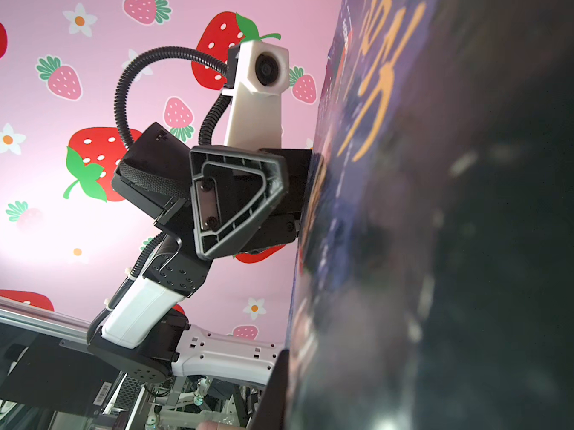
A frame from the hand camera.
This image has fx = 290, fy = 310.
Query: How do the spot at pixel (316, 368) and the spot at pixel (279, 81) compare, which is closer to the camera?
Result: the spot at pixel (316, 368)
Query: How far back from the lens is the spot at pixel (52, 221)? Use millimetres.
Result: 738 mm
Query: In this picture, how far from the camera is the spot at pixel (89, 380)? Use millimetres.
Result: 855 mm
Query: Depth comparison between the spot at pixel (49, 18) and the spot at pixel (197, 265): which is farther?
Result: the spot at pixel (49, 18)
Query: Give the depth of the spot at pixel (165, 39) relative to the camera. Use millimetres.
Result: 685 mm
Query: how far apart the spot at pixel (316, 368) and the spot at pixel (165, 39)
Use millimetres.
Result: 798 mm
